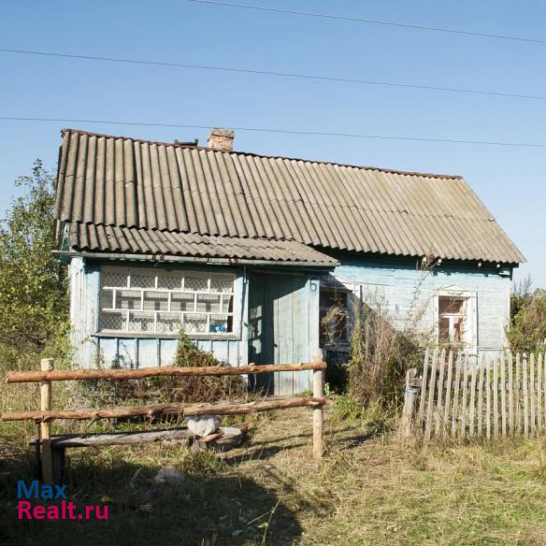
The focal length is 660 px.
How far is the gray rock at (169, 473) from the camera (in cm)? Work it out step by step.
Edge pixels: (154, 476), (185, 476)
True size ≈ 29.7 cm
Size in the image = 185 - 154 = 31 px
Depth = focal length · true size / size in the image = 660 · 29.7 / 31 = 632.3 cm
